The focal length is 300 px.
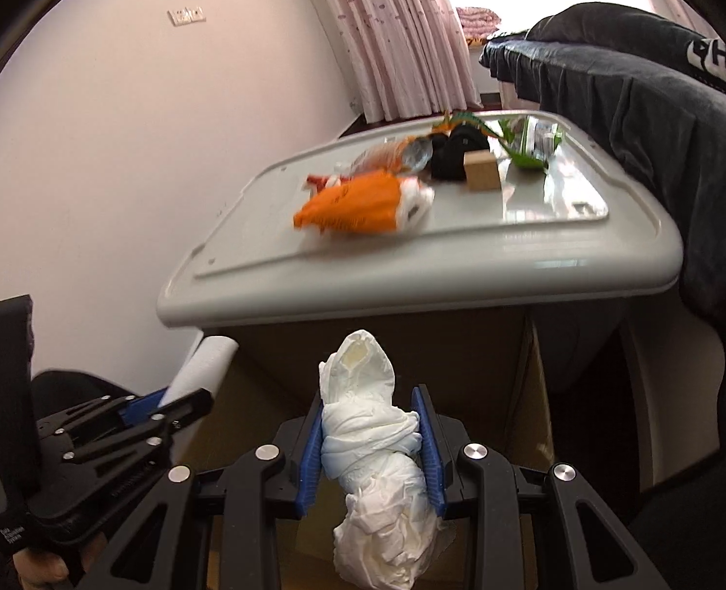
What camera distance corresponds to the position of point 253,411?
393 millimetres

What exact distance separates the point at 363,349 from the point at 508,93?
1.473 meters

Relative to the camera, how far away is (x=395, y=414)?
9.2cm

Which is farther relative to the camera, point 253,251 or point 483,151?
point 253,251

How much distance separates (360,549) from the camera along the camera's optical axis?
0.201 ft

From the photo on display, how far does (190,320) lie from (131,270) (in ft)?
1.446

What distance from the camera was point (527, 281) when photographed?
19.4cm

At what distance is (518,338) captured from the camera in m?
0.259

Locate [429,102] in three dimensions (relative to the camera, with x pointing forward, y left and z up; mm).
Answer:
(1714, -433, 1332)

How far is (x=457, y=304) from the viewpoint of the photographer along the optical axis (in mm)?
216

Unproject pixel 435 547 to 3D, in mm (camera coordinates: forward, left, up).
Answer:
(65, -22, -76)

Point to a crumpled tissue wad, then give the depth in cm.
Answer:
(370, 453), 8.2 cm

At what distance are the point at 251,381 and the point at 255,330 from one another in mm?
109

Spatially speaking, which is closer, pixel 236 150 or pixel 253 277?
pixel 253 277

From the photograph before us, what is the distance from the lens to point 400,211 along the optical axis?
0.251m

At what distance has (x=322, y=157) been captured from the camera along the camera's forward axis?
543 millimetres

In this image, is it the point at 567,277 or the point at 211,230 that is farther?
the point at 211,230

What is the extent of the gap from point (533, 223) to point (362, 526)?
257 millimetres
